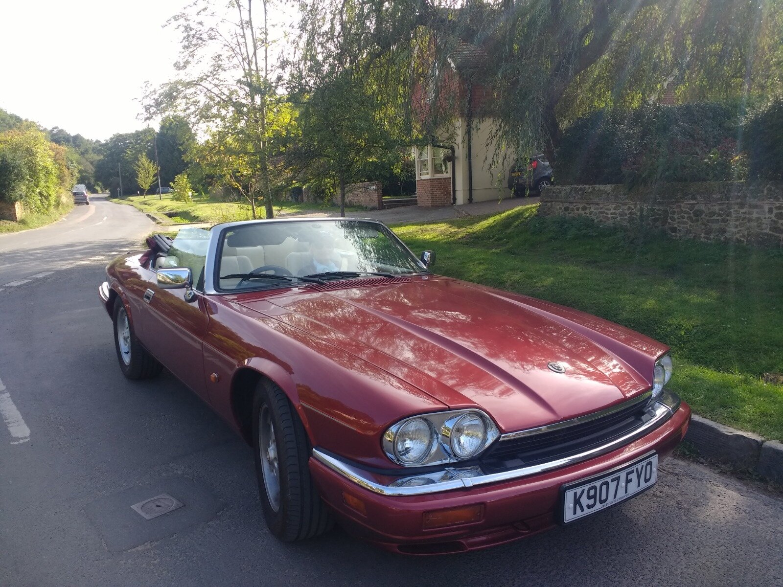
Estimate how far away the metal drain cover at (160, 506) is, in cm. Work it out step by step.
Edges: (131, 507), (183, 505)
Actual span ≈ 26.7 cm
Span in pixels = √((183 − 131)² + (507 − 505)²) = 52 px
Focal length ≈ 620 px
Distance = focal length × actual span ÷ span in pixels = 620 × 26.7 ÷ 52 = 318.3 cm
